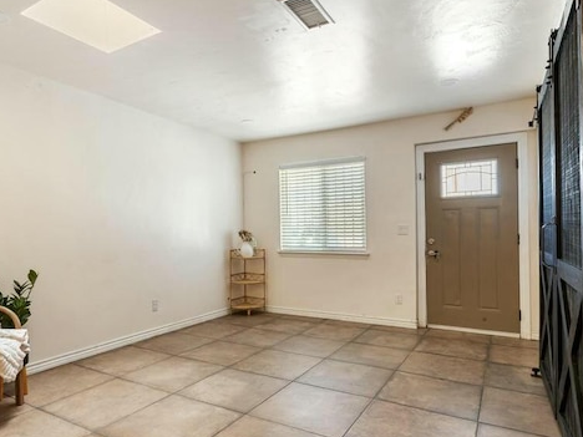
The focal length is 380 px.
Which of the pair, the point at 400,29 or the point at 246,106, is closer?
the point at 400,29

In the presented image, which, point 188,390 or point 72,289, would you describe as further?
point 72,289

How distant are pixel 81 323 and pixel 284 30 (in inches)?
124

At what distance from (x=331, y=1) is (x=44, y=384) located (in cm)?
349

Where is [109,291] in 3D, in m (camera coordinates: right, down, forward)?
(-1.89, 0.76, 3.76)

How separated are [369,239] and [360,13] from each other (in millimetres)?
2992

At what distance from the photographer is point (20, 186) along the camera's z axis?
3.08 metres

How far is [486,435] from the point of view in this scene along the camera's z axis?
7.22 ft

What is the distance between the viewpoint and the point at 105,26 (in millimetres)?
2674

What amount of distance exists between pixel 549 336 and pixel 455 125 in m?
2.61

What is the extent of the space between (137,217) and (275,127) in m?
2.14

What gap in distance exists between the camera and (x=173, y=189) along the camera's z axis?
181 inches

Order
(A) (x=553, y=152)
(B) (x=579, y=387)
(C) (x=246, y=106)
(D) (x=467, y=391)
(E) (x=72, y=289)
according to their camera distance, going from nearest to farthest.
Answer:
(B) (x=579, y=387), (A) (x=553, y=152), (D) (x=467, y=391), (E) (x=72, y=289), (C) (x=246, y=106)

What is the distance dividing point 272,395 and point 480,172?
3354 mm

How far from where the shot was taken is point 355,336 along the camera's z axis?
4272 millimetres

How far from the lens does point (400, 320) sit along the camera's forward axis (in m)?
4.70

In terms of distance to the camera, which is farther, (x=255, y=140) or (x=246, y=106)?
(x=255, y=140)

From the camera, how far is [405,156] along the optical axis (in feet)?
15.6

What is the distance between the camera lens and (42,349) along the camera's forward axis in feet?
10.4

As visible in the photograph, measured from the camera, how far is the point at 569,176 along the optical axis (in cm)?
194

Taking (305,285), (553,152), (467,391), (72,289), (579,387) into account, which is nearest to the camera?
(579,387)

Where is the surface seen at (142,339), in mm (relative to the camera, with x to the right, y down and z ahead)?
(-1679, 1362, 4097)

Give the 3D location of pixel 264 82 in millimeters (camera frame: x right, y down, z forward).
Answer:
(-256, -1255, 3528)
